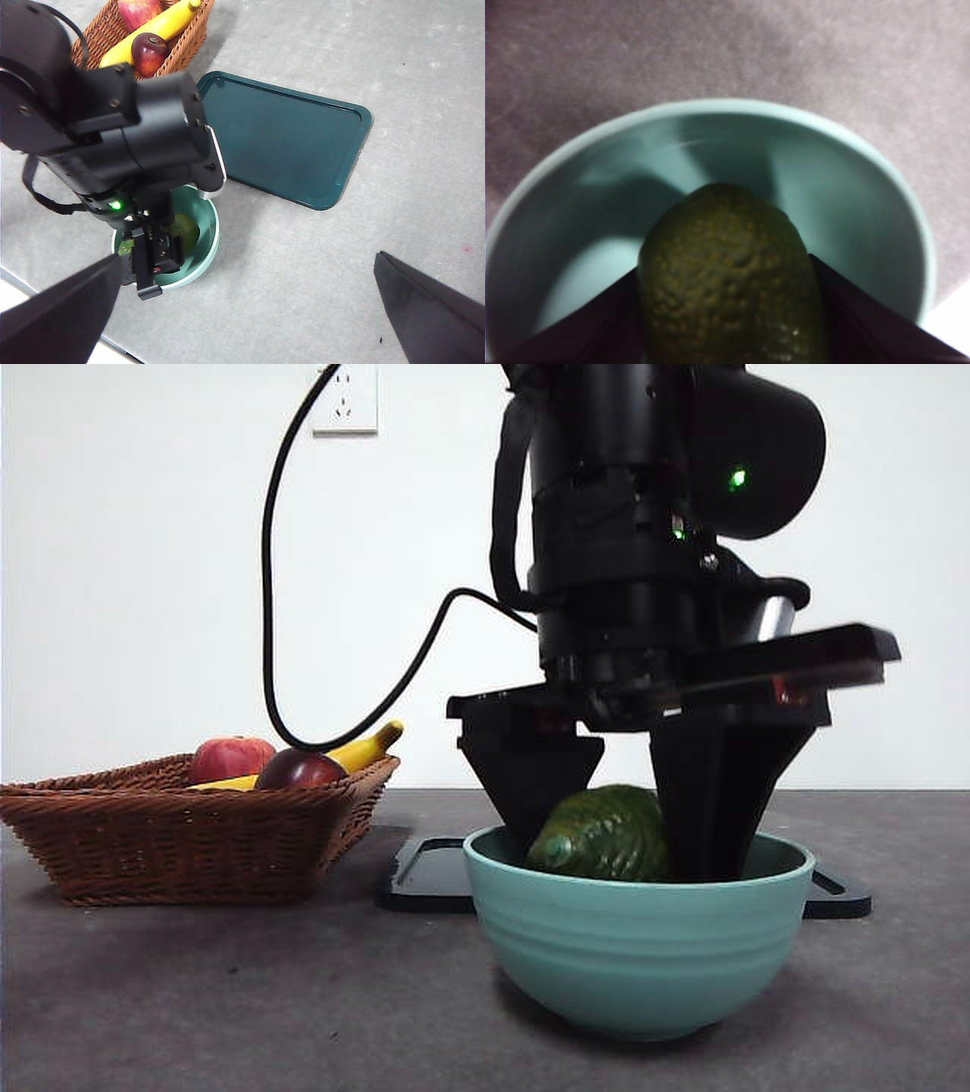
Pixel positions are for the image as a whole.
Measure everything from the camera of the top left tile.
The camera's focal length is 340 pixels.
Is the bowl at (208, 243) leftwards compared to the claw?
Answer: yes
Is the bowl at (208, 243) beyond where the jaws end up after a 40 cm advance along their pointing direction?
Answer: no
